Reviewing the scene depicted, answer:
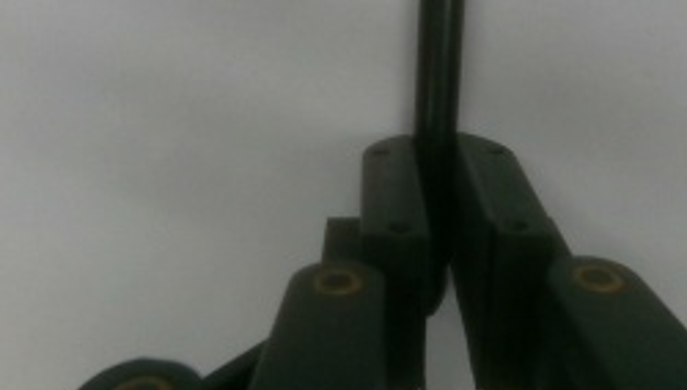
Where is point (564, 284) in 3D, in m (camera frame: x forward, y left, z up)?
(0.069, -0.026, -0.010)

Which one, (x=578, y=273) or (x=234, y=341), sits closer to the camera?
(x=578, y=273)

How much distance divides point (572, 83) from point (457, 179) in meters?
0.036

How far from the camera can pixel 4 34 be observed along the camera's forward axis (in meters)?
0.119

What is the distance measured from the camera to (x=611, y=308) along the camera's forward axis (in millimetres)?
64

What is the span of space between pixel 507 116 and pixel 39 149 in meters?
0.096

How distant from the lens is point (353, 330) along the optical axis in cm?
6.3

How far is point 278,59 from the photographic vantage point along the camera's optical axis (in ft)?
0.376

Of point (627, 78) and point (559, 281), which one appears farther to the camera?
point (627, 78)

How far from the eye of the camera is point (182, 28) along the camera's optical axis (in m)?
0.115

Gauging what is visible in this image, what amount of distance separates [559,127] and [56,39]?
100 millimetres

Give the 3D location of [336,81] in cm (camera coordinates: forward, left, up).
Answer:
(11.5, 0.1, 2.2)

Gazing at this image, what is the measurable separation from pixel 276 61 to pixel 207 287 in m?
0.053

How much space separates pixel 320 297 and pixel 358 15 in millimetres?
61

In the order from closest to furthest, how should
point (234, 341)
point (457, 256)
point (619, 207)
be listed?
point (457, 256), point (619, 207), point (234, 341)

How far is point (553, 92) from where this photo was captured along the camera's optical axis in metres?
0.111

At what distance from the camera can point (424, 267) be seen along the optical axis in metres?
0.076

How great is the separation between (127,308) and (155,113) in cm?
4.7

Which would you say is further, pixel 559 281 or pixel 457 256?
pixel 457 256

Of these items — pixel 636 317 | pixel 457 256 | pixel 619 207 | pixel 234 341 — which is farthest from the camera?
pixel 234 341

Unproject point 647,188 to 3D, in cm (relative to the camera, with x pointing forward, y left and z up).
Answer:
(11.5, -6.0, 0.1)

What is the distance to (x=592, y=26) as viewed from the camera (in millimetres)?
105

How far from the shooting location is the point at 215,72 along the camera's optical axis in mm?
117
